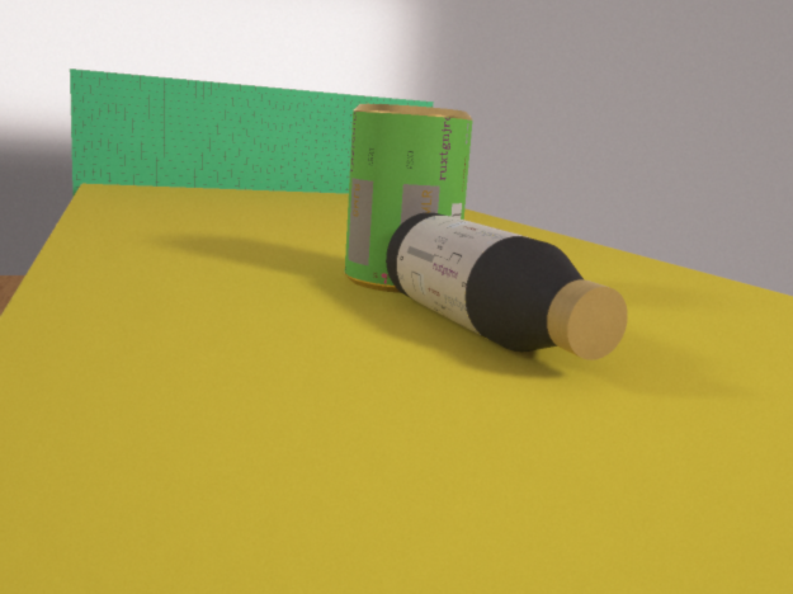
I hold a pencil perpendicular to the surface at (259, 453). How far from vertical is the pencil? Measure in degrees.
around 0°

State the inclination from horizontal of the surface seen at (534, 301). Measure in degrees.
around 75°

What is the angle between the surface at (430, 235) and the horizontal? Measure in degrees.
around 45°

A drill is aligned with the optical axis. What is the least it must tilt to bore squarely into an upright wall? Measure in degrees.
around 13°

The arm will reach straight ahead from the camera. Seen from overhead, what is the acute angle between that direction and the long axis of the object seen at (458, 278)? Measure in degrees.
around 26°

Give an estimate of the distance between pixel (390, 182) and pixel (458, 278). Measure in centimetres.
around 10.9 cm

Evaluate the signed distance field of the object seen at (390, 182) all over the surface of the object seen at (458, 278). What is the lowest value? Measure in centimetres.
around 1.1 cm

